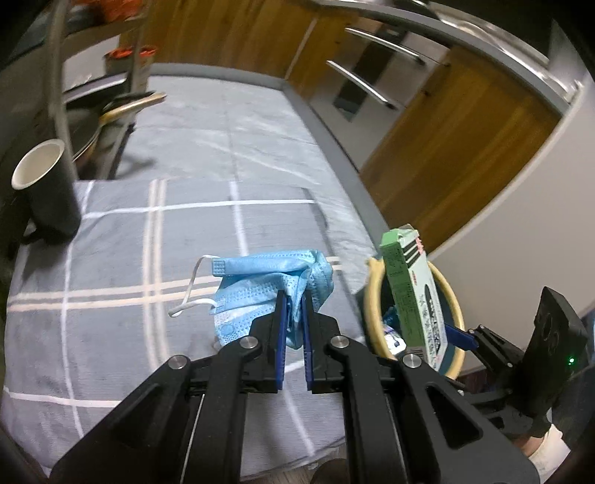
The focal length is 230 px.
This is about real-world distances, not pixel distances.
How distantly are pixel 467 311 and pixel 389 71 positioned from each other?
810 mm

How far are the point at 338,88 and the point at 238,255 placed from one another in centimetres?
97.8

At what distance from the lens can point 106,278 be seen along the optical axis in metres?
0.20

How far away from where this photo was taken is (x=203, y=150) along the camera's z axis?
72.9 cm

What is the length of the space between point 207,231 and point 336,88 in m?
0.98

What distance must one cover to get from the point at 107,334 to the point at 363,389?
255 millimetres

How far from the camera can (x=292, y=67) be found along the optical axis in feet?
4.08

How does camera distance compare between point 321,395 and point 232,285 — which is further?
point 321,395

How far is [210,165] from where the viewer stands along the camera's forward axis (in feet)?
2.30

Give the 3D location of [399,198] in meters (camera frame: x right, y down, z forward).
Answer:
(0.334, -0.146, 0.667)

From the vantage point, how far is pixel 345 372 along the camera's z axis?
2.64 inches

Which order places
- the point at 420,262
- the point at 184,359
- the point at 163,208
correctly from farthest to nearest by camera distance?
the point at 163,208 > the point at 420,262 > the point at 184,359

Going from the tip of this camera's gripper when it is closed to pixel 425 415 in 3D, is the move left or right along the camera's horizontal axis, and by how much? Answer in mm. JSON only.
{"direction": "right", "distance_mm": 36}

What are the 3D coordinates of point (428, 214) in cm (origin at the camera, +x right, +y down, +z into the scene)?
(38.5, -8.6, 57.7)

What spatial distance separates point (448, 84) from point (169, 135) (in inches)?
38.18

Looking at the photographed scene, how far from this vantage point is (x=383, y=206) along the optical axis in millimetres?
731

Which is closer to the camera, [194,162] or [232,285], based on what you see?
[232,285]

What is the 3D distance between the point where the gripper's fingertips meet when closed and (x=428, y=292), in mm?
115

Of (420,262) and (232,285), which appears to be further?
(420,262)

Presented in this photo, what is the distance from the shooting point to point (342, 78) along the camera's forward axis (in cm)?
83.9

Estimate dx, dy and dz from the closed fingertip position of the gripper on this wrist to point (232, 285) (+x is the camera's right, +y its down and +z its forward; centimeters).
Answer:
(-3.9, -0.9, 0.9)

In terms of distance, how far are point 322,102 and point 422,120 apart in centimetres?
62.0

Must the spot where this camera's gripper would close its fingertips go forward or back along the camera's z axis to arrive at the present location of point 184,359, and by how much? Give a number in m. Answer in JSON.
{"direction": "back", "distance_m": 0.065}

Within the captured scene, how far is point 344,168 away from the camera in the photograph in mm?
902

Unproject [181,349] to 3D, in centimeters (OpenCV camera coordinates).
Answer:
(-11.9, 11.1, 20.2)

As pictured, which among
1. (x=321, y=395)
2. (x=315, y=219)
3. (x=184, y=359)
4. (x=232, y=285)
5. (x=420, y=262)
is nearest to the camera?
(x=184, y=359)

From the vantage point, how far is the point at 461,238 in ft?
1.31
